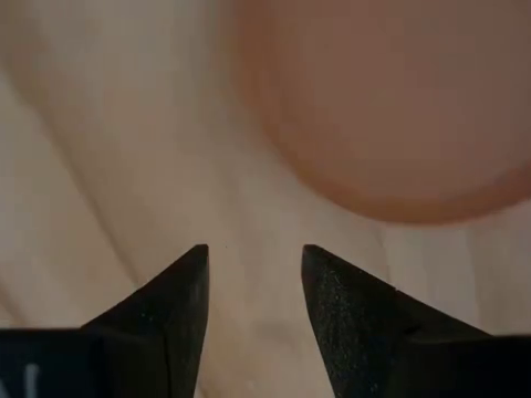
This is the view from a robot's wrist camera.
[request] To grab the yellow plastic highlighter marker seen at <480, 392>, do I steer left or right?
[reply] no yellow plastic highlighter marker in view
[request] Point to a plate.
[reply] <404, 101>
